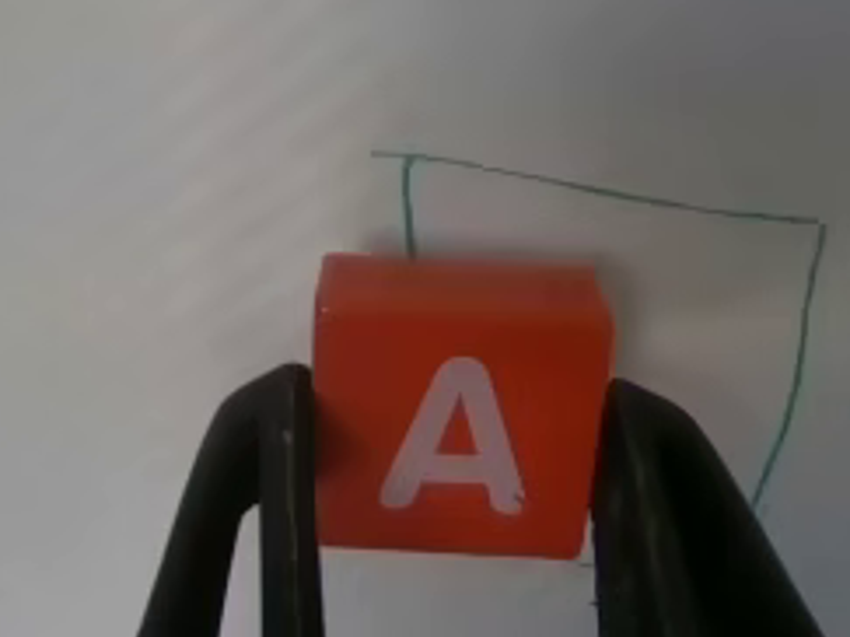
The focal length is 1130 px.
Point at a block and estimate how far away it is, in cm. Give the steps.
Position in the image: (459, 362)
Endpoints: (321, 400), (601, 413)
Size in the image = √((601 - 321)² + (413 - 400)²) = 280 px
Actual size ≈ 2.9 cm
Distance from the camera = focal length × actual size / size in the image = 1130 × 2.9 / 280 = 11.7 cm
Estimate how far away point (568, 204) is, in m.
0.130
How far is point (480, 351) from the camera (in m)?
0.114
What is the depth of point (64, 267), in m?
0.141
